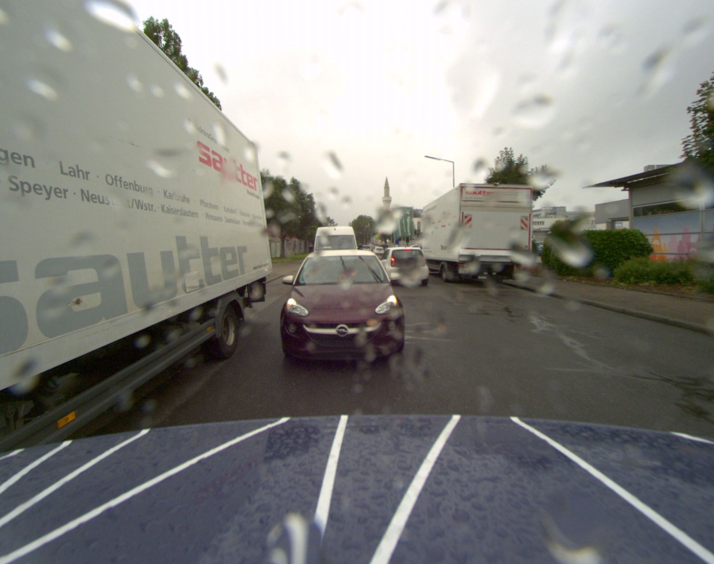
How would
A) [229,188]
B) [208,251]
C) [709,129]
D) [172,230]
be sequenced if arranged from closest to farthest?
1. [172,230]
2. [208,251]
3. [229,188]
4. [709,129]

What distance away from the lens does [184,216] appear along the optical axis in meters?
3.46

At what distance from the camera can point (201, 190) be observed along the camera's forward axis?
3.94 metres

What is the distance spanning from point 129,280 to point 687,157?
13773mm

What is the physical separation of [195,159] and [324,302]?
8.08ft

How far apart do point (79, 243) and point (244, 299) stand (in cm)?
429

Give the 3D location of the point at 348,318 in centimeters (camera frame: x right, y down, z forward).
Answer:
(-13, 45, 430)

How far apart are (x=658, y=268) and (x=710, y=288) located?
7.45 ft

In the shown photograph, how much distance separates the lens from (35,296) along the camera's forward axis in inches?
70.2

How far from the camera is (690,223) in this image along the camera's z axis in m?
16.3

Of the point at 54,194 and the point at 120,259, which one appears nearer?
the point at 54,194

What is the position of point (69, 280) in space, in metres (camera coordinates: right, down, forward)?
(-1.79, -0.01, 2.00)

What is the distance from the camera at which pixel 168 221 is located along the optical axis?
10.3 ft

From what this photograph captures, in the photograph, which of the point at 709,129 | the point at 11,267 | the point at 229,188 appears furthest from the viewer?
the point at 709,129

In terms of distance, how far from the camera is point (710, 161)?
9.32 meters

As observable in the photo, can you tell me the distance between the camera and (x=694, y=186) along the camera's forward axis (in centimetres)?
1017

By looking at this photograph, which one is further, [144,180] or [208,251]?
[208,251]

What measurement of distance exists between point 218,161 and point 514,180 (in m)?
19.3

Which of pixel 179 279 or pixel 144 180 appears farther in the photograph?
pixel 179 279

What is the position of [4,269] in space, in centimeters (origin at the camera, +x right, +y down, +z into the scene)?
(-181, -7, 163)

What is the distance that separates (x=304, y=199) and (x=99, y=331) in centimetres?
4157

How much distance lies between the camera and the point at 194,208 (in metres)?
3.78

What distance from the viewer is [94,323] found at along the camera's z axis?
2.19 meters
